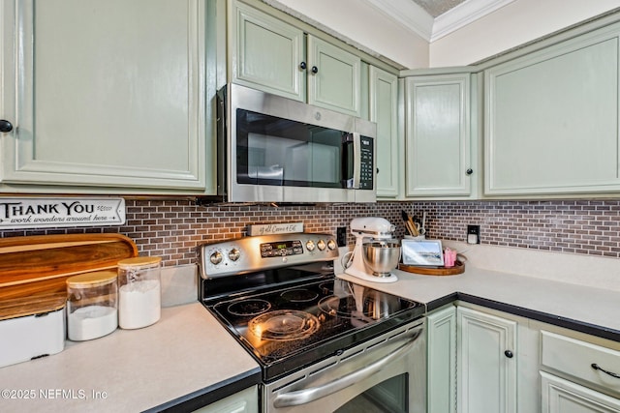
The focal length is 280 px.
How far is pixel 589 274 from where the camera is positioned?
55.7 inches

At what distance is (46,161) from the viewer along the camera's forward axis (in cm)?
71

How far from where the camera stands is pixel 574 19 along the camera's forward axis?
1233 mm

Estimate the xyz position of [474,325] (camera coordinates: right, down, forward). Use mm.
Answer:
(753, 546, 1284)

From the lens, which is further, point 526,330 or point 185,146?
point 526,330

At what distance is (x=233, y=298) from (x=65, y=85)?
94cm

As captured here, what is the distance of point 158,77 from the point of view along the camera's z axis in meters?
0.87

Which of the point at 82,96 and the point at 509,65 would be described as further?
the point at 509,65

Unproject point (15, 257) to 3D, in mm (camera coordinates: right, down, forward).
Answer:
(-923, 161, 879)

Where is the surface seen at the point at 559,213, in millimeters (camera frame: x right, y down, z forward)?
(1358, 37, 1525)

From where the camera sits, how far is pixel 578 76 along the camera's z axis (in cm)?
123

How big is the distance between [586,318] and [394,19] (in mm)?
1704

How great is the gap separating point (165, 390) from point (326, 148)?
96 centimetres

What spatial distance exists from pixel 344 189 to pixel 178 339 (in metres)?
0.84

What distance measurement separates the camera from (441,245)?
1.81 m

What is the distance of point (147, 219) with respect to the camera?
3.72 feet

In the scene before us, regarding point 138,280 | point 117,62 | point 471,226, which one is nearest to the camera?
point 117,62

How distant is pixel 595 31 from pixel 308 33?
1.22 m

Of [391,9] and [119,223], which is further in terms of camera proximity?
[391,9]

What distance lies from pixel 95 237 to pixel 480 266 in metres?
2.05

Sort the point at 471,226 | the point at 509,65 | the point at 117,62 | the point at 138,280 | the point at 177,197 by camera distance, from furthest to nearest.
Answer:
the point at 471,226 → the point at 509,65 → the point at 177,197 → the point at 138,280 → the point at 117,62

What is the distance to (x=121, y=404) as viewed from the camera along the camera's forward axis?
1.91ft

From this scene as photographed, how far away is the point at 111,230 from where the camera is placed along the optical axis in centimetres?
106
